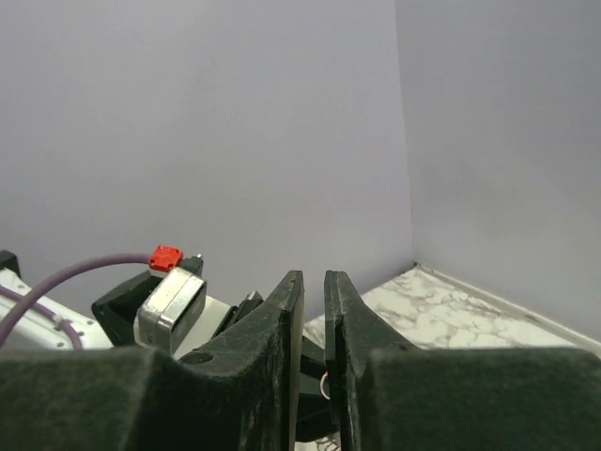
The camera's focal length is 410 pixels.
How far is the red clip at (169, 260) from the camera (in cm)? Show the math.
Physical size ≈ 2.2 cm
Endpoints: (149, 260), (180, 260)
Size in the image = 180 - 149 = 31 px
Depth = focal length * physical size / size in the image = 410 * 2.2 / 31 = 29.1 cm
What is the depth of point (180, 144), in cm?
72.1
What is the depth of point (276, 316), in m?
0.099
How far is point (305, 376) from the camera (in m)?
0.275
